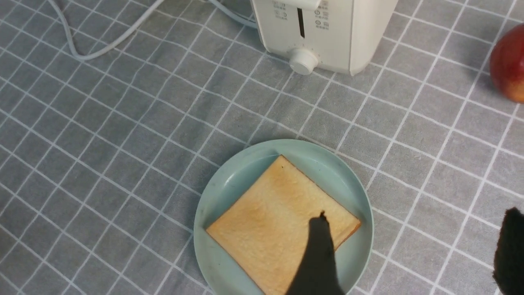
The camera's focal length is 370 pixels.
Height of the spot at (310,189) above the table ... 2.4 cm
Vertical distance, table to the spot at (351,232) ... 1.6 cm
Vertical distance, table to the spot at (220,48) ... 0.0 cm
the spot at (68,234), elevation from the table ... 0.0 cm
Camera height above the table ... 40.2 cm
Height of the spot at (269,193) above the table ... 3.4 cm
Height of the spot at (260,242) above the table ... 2.8 cm
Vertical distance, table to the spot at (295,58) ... 5.8 cm
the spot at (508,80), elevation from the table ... 4.6 cm
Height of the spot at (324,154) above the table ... 1.6 cm
